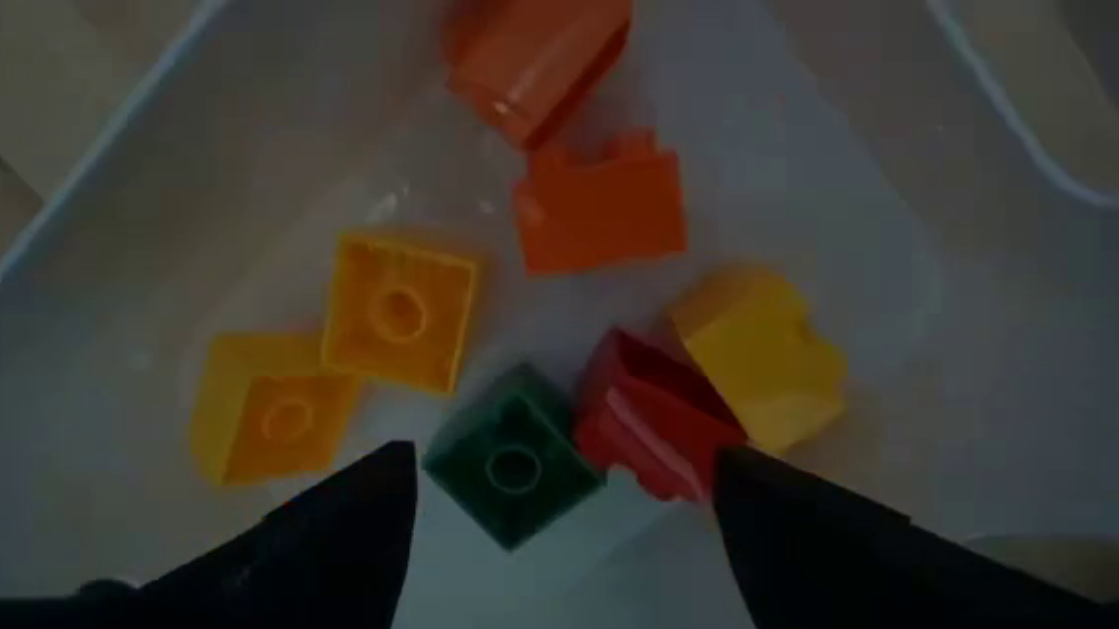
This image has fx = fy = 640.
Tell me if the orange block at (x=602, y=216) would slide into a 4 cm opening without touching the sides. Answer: yep
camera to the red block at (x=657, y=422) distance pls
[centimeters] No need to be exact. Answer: ~14 cm
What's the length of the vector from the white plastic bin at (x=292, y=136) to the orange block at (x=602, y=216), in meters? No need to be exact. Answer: ~0.08 m
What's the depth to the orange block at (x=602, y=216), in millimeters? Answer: ~127 mm
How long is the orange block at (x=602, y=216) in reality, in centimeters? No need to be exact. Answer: ~3 cm
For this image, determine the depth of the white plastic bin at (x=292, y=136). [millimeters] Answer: ~158 mm
